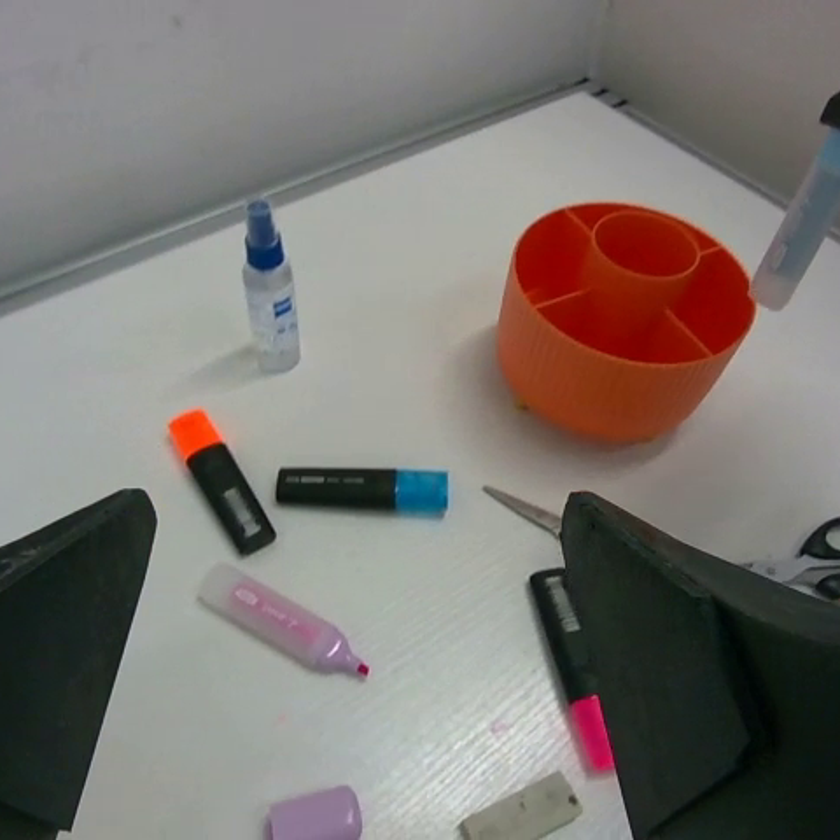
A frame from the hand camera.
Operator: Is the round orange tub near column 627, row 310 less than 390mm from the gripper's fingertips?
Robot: Yes
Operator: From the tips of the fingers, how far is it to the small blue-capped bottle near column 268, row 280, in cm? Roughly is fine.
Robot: Around 30cm
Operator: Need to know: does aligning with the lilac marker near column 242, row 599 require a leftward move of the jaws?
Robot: Yes
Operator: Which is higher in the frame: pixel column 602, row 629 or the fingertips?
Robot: The fingertips
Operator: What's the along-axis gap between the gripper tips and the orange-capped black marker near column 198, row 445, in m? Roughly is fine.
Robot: Around 0.18m
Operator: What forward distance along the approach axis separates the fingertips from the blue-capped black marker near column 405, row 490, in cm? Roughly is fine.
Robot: Around 15cm
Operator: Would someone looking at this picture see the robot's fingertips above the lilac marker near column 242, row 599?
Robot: Yes
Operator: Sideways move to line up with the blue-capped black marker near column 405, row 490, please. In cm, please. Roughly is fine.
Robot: Right: 2cm
